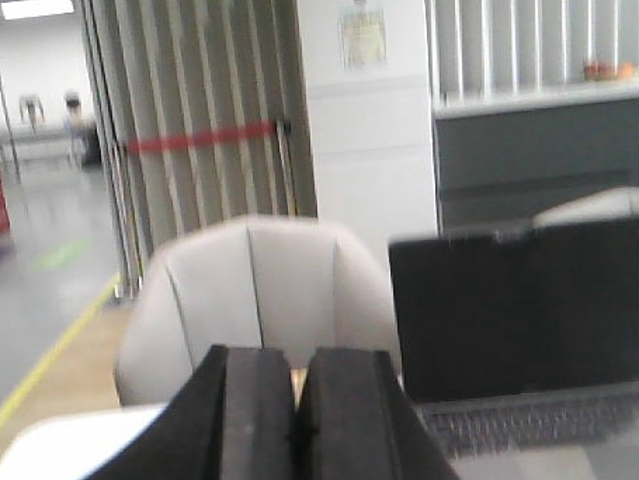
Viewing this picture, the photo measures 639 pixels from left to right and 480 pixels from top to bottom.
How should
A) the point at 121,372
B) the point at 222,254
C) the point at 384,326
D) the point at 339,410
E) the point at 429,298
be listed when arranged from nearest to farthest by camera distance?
1. the point at 339,410
2. the point at 429,298
3. the point at 121,372
4. the point at 384,326
5. the point at 222,254

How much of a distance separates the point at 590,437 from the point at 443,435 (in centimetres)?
14.9

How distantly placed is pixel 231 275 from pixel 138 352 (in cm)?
20.7

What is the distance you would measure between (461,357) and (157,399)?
1.635 ft

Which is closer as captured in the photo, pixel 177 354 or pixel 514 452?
pixel 514 452

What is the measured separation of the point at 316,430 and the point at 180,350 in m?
1.065

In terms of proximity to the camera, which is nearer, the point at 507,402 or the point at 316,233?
the point at 507,402

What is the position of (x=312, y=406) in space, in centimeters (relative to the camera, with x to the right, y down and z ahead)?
(-0.1, 2.3, 9.6)

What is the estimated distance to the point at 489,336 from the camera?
2.670 feet

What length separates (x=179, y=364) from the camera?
111.0 cm

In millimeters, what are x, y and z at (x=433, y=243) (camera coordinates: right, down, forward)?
(132, 4, 801)

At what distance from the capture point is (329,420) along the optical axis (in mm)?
92

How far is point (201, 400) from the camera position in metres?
0.096

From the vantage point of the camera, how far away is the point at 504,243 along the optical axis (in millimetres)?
806

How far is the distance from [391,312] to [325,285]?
0.127 metres

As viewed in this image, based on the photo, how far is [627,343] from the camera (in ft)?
2.698

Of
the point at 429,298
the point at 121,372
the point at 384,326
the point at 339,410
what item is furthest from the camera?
the point at 384,326

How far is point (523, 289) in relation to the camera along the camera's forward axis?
2.661 feet

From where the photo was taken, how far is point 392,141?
10.890 feet

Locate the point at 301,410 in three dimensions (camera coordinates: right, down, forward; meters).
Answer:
(-0.003, 0.025, 0.101)

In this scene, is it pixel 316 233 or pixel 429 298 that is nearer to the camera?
pixel 429 298

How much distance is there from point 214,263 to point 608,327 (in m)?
0.624

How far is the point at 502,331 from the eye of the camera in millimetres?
814
